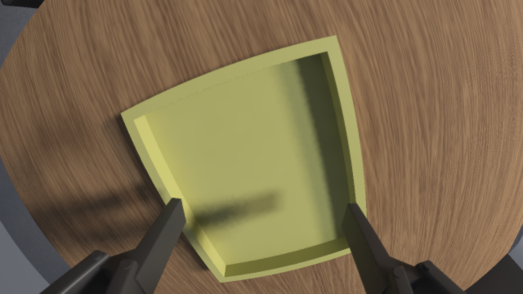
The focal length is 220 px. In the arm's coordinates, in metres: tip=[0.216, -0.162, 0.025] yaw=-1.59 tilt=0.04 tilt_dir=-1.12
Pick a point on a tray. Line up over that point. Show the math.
Tray: at (258, 158)
Going straight down, the gripper lands at: (262, 185)
Offset right in the image: about -0.003 m
Offset up in the image: about 0.019 m
Image right, in the arm's axes = (cos(yaw), sin(yaw)) = (cos(-1.59), sin(-1.59)) = (-0.019, -1.000)
Image up, in the arm's axes = (-sin(yaw), cos(yaw)) = (1.000, -0.019)
Move = offset right * image right + offset up * image up = -0.003 * (-0.019, -1.000) + 0.019 * (1.000, -0.019) = (0.019, 0.003) m
New position = tip + move = (0.216, -0.162) + (0.019, 0.003) = (0.235, -0.159) m
Length of the move = sqrt(0.019^2 + 0.003^2) = 0.019 m
Already lined up (within 0.02 m)? 0.019 < 0.02, so yes
